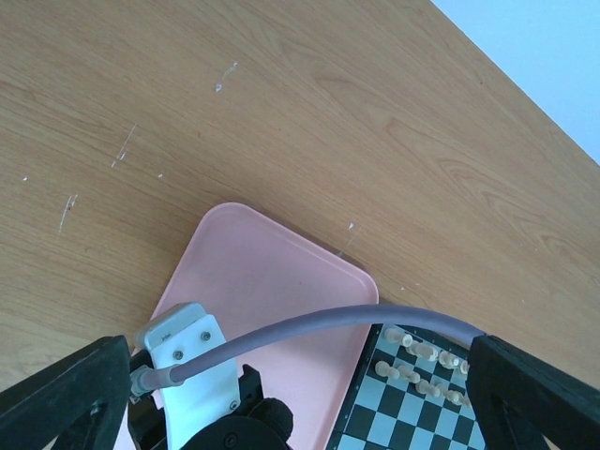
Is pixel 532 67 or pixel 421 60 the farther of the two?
pixel 532 67

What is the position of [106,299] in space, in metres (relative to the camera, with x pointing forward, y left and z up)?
(0.313, 0.164, -0.062)

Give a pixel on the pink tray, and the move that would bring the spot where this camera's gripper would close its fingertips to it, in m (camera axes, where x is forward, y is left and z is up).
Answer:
[272, 272], offset (0.281, 0.025, -0.012)

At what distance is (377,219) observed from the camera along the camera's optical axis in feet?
1.439

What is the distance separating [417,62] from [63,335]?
502 millimetres

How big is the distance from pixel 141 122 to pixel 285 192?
0.506ft

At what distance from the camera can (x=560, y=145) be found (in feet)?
1.999

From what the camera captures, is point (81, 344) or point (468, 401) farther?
point (468, 401)

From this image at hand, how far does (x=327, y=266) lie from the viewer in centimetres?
40.3

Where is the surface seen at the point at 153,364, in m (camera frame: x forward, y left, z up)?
(0.201, 0.079, -0.076)

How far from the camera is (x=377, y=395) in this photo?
407 mm

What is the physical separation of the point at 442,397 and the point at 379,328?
0.423 feet

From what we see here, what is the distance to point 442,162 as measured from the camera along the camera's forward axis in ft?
1.609

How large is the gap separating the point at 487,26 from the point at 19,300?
0.633 meters

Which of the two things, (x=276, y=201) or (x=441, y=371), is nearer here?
(x=276, y=201)

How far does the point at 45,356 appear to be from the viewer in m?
0.292

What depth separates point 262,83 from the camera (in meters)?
0.386

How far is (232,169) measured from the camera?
0.368 m
